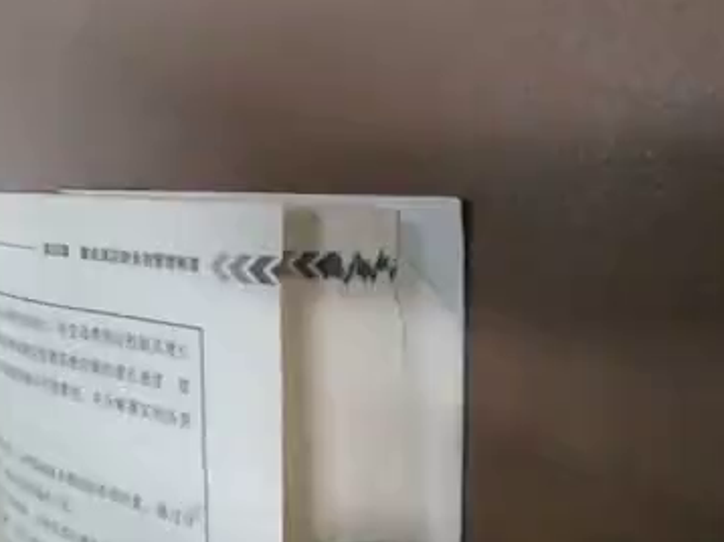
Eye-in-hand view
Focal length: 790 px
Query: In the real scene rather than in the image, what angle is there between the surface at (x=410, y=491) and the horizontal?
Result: About 16 deg.
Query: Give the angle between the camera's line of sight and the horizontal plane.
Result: About 43 deg.
